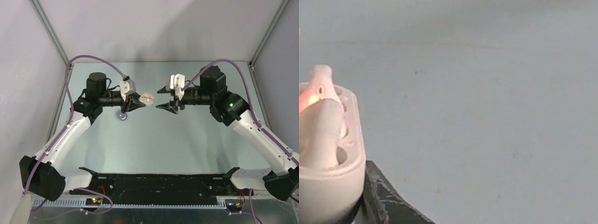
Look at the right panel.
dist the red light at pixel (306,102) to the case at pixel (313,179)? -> 0.02 metres
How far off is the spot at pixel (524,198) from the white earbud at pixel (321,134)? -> 0.32 metres
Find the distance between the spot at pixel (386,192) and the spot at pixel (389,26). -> 0.36 metres
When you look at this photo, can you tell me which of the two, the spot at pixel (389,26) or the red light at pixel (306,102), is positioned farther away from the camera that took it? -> the spot at pixel (389,26)
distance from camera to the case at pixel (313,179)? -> 0.10 metres
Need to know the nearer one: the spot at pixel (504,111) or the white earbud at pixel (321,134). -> the white earbud at pixel (321,134)
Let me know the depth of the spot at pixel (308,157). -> 0.10 metres
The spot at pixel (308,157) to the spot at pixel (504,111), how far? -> 0.34 metres
